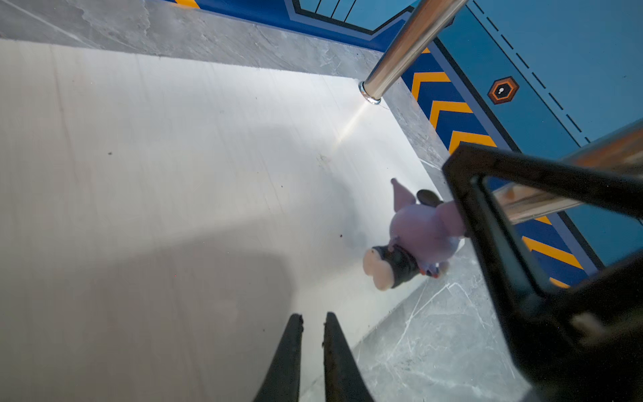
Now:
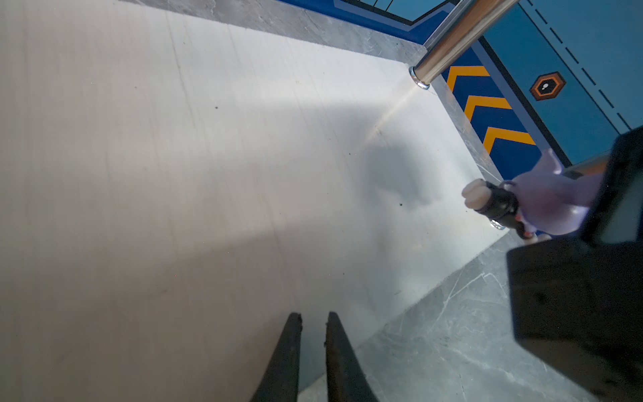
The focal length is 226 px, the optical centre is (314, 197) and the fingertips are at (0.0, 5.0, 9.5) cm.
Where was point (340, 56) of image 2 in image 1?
[277, 77]
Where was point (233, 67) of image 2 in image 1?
[138, 103]
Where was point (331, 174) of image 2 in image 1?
[256, 212]
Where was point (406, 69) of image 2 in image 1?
[355, 84]
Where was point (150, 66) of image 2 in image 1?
[21, 112]
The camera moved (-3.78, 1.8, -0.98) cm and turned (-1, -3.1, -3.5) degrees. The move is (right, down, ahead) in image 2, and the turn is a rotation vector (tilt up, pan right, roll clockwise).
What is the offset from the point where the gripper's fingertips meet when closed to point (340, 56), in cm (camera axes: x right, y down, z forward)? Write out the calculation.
In image 1: (277, 77)
Lens distortion: small
Corrected for the turn = (277, 77) rotated by (1, 3.1, 3.5) degrees = (297, 71)
Parallax in x = 297 - 340 = -43 px
Pixels from centre = 297 - 314 = -17 px
Depth = (focal length · move right - pixels from centre · move ahead) / parallax = (226 · (-3.78) - (-17) · (-0.98)) / (-43) = (-854.28 - 16.66) / (-43) = -870.94 / (-43) = 20.3 cm
Right of the camera ≈ 2.3 cm
Down from the camera ≈ -11.9 cm
Offset = (right, down, depth) - fingertips = (2.3, -11.9, 20.3) - (0.0, 5.0, 9.5) = (2.3, -16.9, 10.8) cm
Between the fingers? no
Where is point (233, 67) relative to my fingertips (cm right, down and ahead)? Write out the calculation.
In image 1: (138, 103)
Lens distortion: small
Corrected for the turn = (138, 103) rotated by (1, 3.1, 3.5) degrees = (162, 92)
Parallax in x = 162 - 233 = -71 px
Pixels from centre = 162 - 314 = -152 px
Depth = (focal length · move right - pixels from centre · move ahead) / parallax = (226 · (-3.78) - (-152) · (-0.98)) / (-71) = (-854.28 - 148.96) / (-71) = -1003.24 / (-71) = 14.1 cm
Right of the camera ≈ -5.0 cm
Down from the camera ≈ -7.6 cm
Offset = (right, down, depth) - fingertips = (-5.0, -7.6, 14.1) - (0.0, 5.0, 9.5) = (-5.0, -12.6, 4.6) cm
Between the fingers? no
